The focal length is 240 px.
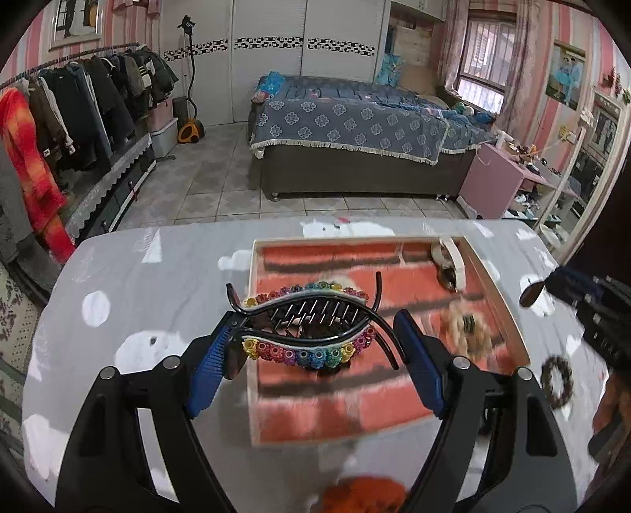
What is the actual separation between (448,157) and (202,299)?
1.889 meters

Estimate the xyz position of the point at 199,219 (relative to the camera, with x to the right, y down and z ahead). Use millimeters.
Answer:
(-772, -210, 1488)

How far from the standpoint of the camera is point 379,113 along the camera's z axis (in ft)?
4.232

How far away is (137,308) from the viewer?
24.5 cm

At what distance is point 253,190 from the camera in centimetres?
176.5

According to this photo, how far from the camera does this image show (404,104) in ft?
6.929

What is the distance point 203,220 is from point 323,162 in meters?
0.868

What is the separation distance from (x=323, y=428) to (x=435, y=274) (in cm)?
25.7

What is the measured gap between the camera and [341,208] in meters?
1.673

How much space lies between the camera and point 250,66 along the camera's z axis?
7.788 feet

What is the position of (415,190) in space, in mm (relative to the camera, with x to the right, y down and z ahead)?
(781, -476, 1762)

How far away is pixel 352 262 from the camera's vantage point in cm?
33.2

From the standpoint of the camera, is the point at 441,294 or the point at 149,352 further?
the point at 441,294

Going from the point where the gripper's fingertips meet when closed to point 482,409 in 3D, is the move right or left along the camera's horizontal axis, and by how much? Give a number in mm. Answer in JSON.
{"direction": "right", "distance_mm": 46}

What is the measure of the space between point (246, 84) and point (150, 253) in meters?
3.171

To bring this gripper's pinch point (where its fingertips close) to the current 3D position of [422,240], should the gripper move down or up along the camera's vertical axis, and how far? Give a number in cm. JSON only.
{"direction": "up", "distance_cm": 5.1}

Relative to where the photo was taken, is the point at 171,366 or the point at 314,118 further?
the point at 314,118

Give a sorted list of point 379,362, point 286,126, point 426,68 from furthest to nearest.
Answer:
point 426,68 → point 286,126 → point 379,362

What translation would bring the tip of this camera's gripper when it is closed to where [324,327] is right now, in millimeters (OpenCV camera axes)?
(4, 0, -24)

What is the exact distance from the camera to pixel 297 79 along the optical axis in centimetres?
244.1

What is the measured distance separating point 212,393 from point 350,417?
17.8 cm

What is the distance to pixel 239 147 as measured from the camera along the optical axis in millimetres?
2333

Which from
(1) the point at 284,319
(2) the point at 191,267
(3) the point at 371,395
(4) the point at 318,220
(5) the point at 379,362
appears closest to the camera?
(1) the point at 284,319

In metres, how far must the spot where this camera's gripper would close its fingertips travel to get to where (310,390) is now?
0.129

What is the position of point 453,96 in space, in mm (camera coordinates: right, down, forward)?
(1795, -2016, 2310)

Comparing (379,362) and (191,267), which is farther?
(191,267)

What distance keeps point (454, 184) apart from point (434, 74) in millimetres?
2227
